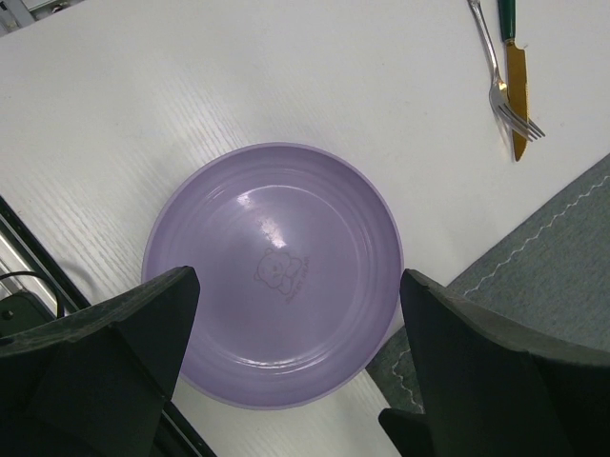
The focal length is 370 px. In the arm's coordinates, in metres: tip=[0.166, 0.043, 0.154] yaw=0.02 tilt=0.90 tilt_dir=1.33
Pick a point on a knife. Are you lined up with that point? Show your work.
Knife: pixel (516, 56)
Going straight down, the gripper lands at: (247, 246)
Gap right in the image: about 0.256 m
Gap up in the image: about 0.180 m
Image right, in the arm's axes = (cos(yaw), sin(yaw)) = (cos(0.02), sin(0.02)) = (1.000, 0.020)
Image up, in the arm's axes = (-sin(yaw), cos(yaw)) = (-0.020, 1.000)
Move = gap right * image right + gap up * image up = 0.256 * (1.000, 0.020) + 0.180 * (-0.020, 1.000) = (0.252, 0.185) m
Goal = tip + move = (0.166, 0.043) + (0.252, 0.185) = (0.418, 0.228) m
Distance to move = sqrt(0.252^2 + 0.185^2) = 0.313 m
Lined up (within 0.02 m)? 0.313 >= 0.02, so no
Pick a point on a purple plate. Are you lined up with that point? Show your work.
Purple plate: pixel (287, 235)
Going straight down, the gripper lands at: (247, 246)
Gap right in the image: about 0.032 m
Gap up in the image: about 0.008 m
Image right, in the arm's axes = (cos(yaw), sin(yaw)) = (cos(0.02), sin(0.02)) = (1.000, 0.020)
Image up, in the arm's axes = (-sin(yaw), cos(yaw)) = (-0.020, 1.000)
Move = gap right * image right + gap up * image up = 0.032 * (1.000, 0.020) + 0.008 * (-0.020, 1.000) = (0.032, 0.009) m
Goal = tip + move = (0.166, 0.043) + (0.032, 0.009) = (0.198, 0.052) m
Distance to move = sqrt(0.032^2 + 0.009^2) = 0.033 m
Lined up (within 0.02 m)? 0.033 >= 0.02, so no
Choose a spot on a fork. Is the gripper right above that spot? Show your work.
Fork: pixel (524, 128)
Going straight down, the gripper lands at: (247, 246)
Gap right in the image: about 0.268 m
Gap up in the image: about 0.113 m
Image right, in the arm's axes = (cos(yaw), sin(yaw)) = (cos(0.02), sin(0.02)) = (1.000, 0.020)
Image up, in the arm's axes = (-sin(yaw), cos(yaw)) = (-0.020, 1.000)
Move = gap right * image right + gap up * image up = 0.268 * (1.000, 0.020) + 0.113 * (-0.020, 1.000) = (0.266, 0.118) m
Goal = tip + move = (0.166, 0.043) + (0.266, 0.118) = (0.432, 0.161) m
Distance to move = sqrt(0.266^2 + 0.118^2) = 0.291 m
Lined up (within 0.02 m)? 0.291 >= 0.02, so no
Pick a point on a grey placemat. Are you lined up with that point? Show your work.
Grey placemat: pixel (545, 275)
Going straight down, the gripper lands at: (247, 246)
Gap right in the image: about 0.316 m
Gap up in the image: about -0.036 m
Image right, in the arm's axes = (cos(yaw), sin(yaw)) = (cos(0.02), sin(0.02)) = (1.000, 0.020)
Image up, in the arm's axes = (-sin(yaw), cos(yaw)) = (-0.020, 1.000)
Move = gap right * image right + gap up * image up = 0.316 * (1.000, 0.020) + (-0.036) * (-0.020, 1.000) = (0.317, -0.030) m
Goal = tip + move = (0.166, 0.043) + (0.317, -0.030) = (0.483, 0.013) m
Distance to move = sqrt(0.317^2 + (-0.030)^2) = 0.318 m
Lined up (within 0.02 m)? 0.318 >= 0.02, so no
